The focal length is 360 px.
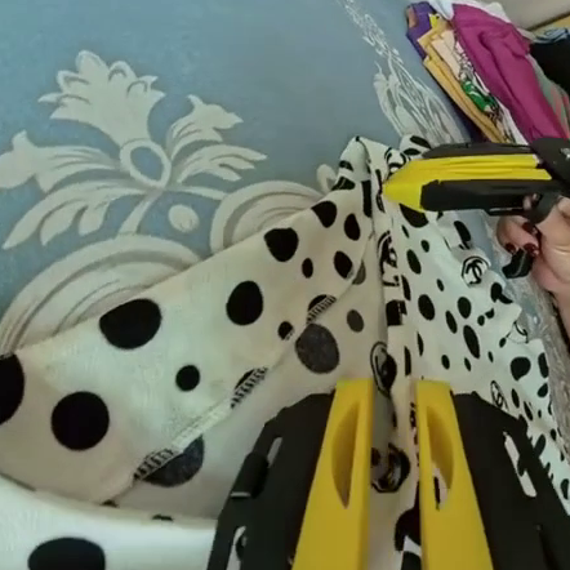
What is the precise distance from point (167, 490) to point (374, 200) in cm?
33.2

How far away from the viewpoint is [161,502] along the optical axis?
17.1 centimetres

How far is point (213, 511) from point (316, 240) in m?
0.222

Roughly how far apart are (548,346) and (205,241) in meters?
0.791

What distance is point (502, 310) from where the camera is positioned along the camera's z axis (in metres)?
0.487

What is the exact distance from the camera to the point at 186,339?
220 millimetres

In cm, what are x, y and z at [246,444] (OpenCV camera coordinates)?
(-2.7, 9.6, 21.5)

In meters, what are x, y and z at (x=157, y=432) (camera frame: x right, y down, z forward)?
(-0.074, 0.075, 0.188)

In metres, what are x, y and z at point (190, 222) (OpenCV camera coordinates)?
(-0.065, -0.044, 0.255)

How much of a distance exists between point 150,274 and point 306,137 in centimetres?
22.8

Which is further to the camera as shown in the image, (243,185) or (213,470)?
(243,185)

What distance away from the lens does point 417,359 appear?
343mm

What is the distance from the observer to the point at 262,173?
1.032ft

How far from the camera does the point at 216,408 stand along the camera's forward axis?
21.4 centimetres

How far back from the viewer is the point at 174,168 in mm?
262

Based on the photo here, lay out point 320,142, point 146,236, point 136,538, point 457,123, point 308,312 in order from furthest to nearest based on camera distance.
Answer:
1. point 457,123
2. point 320,142
3. point 308,312
4. point 146,236
5. point 136,538

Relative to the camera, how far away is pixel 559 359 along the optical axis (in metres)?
0.722

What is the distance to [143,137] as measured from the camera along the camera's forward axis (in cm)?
25.5

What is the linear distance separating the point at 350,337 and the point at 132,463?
200 millimetres

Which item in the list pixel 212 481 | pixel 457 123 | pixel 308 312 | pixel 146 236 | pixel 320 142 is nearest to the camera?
pixel 212 481

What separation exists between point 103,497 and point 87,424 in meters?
0.037

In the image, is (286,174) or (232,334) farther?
(286,174)
